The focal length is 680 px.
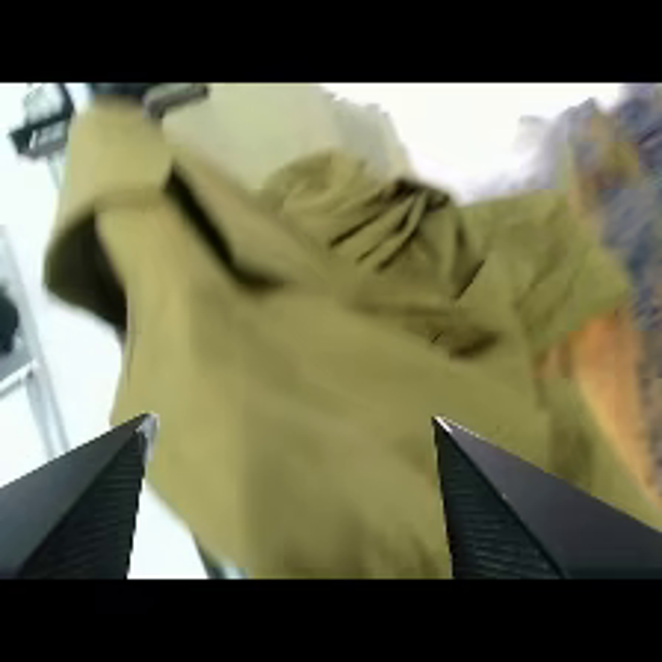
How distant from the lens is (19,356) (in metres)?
0.683

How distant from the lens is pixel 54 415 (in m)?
0.631

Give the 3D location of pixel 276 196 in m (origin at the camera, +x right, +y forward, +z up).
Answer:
(-0.009, 0.585, 0.148)

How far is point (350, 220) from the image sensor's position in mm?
545

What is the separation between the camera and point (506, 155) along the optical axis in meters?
0.623

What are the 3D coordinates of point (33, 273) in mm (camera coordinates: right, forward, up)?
(-283, 757, 106)

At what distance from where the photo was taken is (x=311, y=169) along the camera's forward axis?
1.960 feet

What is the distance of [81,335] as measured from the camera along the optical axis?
0.678 m

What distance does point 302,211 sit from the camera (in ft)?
1.825

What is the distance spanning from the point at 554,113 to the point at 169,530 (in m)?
0.504

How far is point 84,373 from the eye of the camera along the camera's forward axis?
2.126 feet

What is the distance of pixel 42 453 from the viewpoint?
609mm

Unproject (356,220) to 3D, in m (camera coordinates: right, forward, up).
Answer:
(0.055, 0.545, 0.119)

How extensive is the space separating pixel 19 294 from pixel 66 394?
0.166 meters
